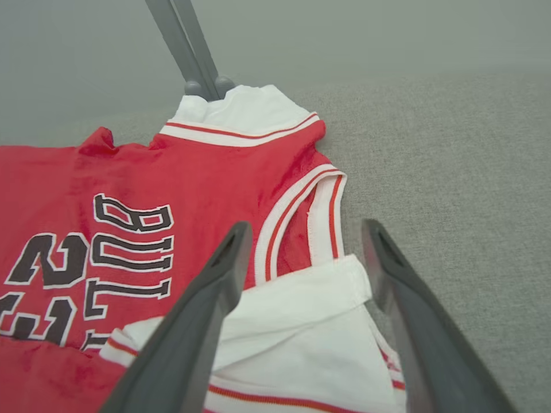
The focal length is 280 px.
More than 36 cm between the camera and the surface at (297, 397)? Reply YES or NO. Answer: NO
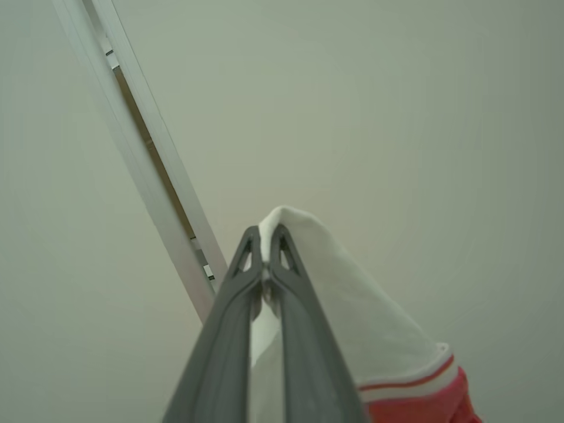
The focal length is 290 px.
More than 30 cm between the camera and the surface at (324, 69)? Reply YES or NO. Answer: YES
